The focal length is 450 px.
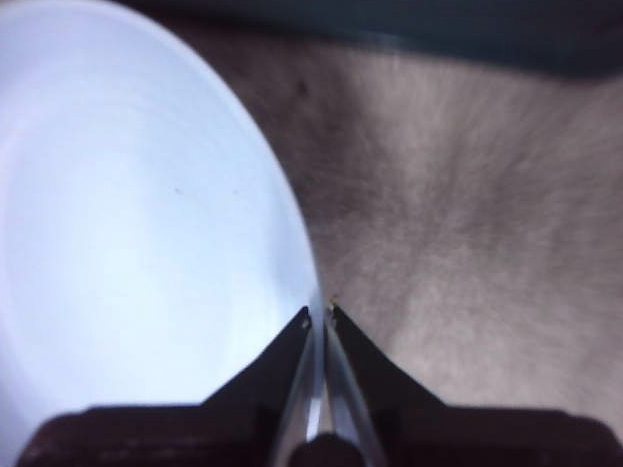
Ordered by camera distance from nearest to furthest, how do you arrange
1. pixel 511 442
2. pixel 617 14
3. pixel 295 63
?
pixel 511 442
pixel 617 14
pixel 295 63

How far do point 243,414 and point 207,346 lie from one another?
0.368 ft

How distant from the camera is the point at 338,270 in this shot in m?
0.166

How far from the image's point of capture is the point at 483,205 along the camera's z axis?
0.149m

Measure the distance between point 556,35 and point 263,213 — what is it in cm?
10.3

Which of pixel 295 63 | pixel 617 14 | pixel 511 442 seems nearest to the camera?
pixel 511 442

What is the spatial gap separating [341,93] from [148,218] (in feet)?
0.271

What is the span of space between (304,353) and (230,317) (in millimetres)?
64

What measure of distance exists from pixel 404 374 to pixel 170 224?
105 mm

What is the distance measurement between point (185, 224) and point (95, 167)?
41 mm

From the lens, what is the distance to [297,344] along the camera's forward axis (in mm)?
104

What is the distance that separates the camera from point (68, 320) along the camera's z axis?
18.1 cm

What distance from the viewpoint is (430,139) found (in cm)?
15.1

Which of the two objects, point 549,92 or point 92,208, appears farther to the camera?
point 92,208

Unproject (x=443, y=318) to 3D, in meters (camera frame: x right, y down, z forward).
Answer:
(0.046, 0.030, 0.158)

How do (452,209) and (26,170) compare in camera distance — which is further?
(26,170)

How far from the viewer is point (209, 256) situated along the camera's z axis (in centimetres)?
16.0

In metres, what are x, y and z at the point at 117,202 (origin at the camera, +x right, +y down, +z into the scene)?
(-0.071, -0.011, 0.168)

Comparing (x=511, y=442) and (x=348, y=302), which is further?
(x=348, y=302)

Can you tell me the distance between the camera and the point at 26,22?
0.148m

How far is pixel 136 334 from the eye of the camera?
17.3 centimetres

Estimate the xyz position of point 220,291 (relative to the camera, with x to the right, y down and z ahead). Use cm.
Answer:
(-3.2, 2.1, 16.0)

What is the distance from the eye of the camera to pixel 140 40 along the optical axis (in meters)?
0.144
